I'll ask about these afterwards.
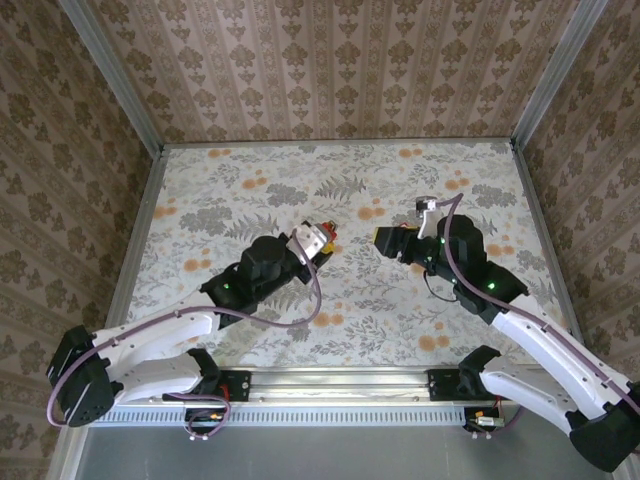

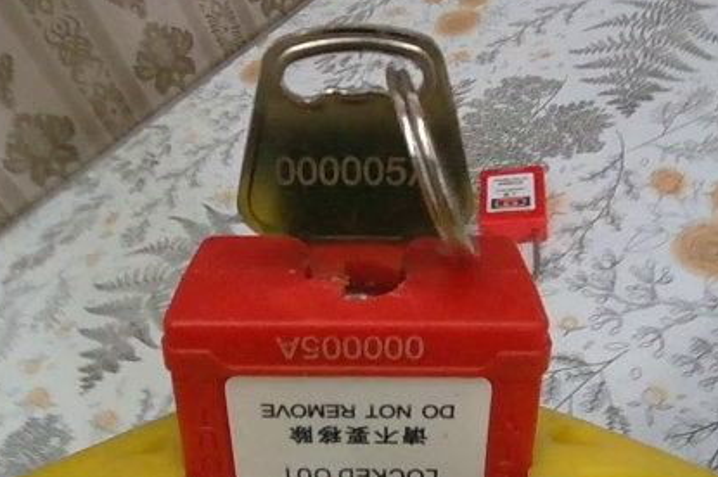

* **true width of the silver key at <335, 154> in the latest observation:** 0.024 m.
